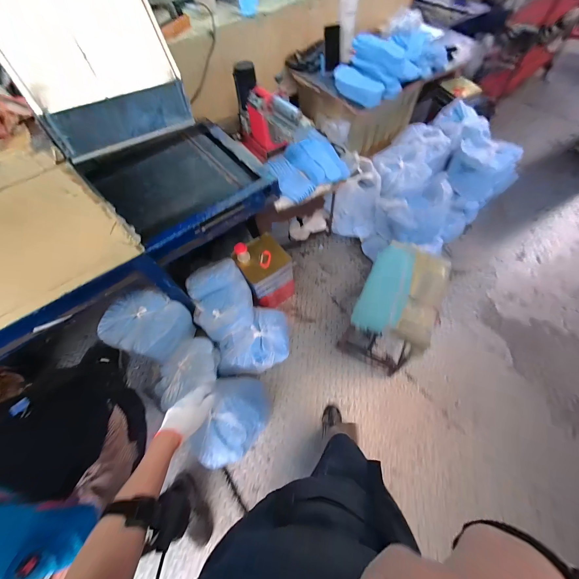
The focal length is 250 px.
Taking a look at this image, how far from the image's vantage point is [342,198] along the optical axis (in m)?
1.416

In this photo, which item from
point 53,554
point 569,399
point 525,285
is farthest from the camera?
point 525,285

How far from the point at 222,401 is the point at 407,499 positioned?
0.879 metres

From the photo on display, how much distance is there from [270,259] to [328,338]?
0.535 metres

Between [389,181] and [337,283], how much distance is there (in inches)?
24.76

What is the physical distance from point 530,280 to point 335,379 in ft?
4.085

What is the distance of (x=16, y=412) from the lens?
57.4 cm

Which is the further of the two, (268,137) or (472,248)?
(472,248)

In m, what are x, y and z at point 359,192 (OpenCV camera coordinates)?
(0.395, -0.547, 1.401)

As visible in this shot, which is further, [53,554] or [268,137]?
[268,137]

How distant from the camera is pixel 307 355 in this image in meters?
1.334

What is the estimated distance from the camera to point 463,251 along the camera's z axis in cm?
151.3

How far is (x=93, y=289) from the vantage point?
81.2 cm

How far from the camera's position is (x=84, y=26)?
0.492 m

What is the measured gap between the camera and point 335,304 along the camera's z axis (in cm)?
146.3

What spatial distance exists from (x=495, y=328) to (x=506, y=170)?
2.913 ft

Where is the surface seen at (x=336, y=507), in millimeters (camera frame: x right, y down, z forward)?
(74, 345, 395)

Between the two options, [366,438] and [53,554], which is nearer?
[53,554]

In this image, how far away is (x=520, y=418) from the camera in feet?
3.912

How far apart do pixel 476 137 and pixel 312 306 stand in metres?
1.360

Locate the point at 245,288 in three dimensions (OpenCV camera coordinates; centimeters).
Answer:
(-20.3, -0.4, 114.8)

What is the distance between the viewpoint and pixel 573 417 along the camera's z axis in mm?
1155

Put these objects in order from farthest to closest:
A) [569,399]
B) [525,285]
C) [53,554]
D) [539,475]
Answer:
[525,285]
[569,399]
[539,475]
[53,554]
